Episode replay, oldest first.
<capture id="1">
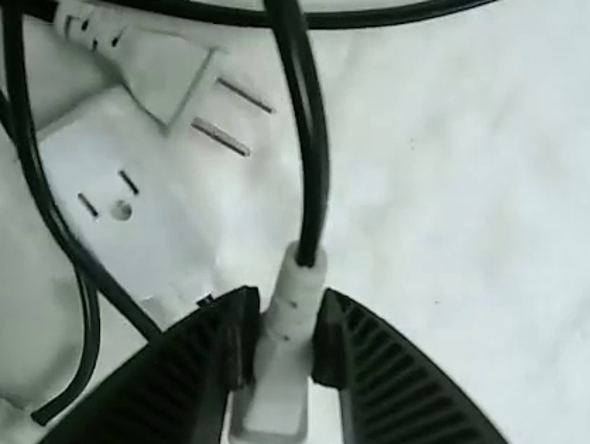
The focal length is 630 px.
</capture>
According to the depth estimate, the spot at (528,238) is 17.0 cm from the camera.
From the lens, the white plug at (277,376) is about 12.5 cm away.
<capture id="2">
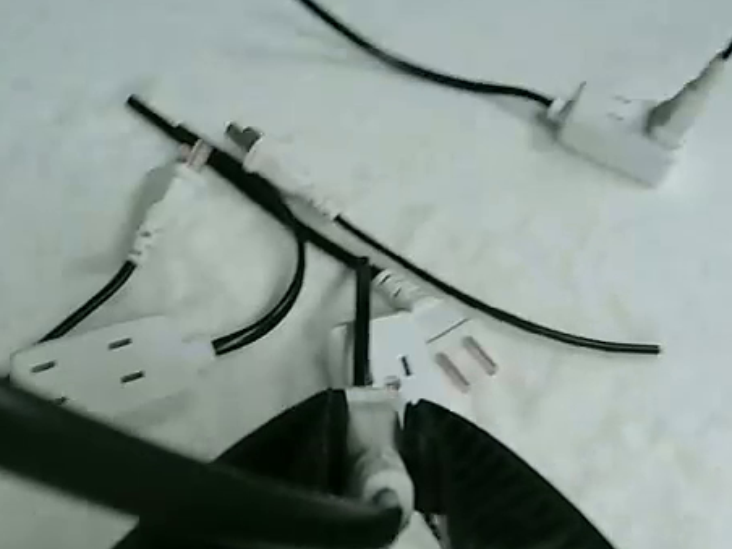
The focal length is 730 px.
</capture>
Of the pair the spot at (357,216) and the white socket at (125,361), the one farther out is the spot at (357,216).
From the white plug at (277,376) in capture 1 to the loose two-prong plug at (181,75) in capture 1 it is 6.9 cm.
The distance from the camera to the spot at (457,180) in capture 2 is 29.9 cm.
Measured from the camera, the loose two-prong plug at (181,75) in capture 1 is 14.3 cm away.
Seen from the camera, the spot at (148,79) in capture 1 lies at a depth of 14.2 cm.
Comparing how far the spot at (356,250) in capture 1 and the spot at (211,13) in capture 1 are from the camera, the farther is the spot at (356,250) in capture 1.
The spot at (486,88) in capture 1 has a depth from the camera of 15.3 cm.
